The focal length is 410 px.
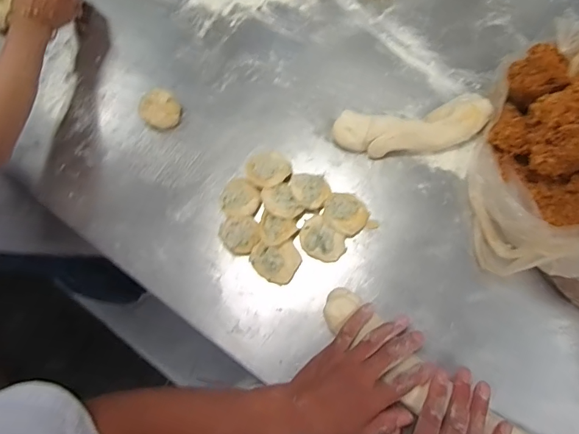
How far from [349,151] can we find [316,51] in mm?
192

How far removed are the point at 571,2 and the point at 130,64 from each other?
32.88 inches

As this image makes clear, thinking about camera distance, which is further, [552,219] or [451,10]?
[451,10]

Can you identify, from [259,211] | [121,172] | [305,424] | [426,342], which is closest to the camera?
[305,424]

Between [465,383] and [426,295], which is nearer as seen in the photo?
[465,383]

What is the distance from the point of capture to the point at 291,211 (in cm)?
56.1

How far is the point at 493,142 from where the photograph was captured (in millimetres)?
551

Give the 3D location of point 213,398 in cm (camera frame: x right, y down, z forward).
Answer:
(-7.7, 18.8, 45.8)

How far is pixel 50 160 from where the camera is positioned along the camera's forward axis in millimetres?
673

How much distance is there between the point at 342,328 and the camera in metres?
0.505

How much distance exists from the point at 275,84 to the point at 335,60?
0.108 meters

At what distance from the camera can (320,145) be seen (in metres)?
0.610

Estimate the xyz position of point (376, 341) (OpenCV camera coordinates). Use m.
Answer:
(0.102, 0.141, 0.476)

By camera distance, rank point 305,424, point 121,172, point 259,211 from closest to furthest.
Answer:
point 305,424 < point 259,211 < point 121,172

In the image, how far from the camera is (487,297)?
0.520 m

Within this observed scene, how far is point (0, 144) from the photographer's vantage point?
55.9cm

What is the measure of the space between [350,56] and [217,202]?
31.9 centimetres

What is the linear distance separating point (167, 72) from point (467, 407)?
2.116ft

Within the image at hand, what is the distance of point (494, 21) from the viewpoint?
0.637 m

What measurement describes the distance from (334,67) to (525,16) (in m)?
0.458

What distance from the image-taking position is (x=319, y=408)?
0.469m

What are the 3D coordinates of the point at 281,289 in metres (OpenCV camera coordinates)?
(-0.008, 0.096, 0.562)
